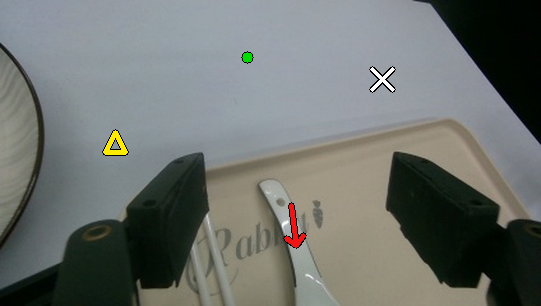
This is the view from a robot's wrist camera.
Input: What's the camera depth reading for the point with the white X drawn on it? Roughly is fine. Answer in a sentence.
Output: It's about 13 in away.
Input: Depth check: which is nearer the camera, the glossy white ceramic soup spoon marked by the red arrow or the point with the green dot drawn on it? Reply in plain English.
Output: Should be the glossy white ceramic soup spoon marked by the red arrow.
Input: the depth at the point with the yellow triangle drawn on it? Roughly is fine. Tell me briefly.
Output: Roughly 6 in from the viewpoint.
